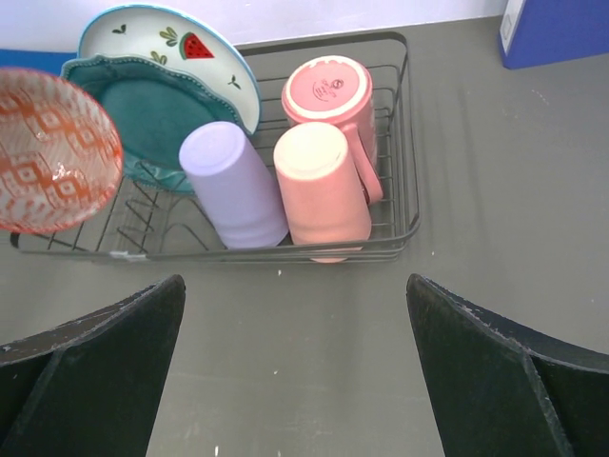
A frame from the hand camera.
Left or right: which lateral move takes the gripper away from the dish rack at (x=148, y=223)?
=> right
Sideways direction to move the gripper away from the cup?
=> right
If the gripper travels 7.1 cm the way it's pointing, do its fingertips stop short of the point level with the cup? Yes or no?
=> yes
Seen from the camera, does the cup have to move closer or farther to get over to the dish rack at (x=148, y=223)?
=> farther
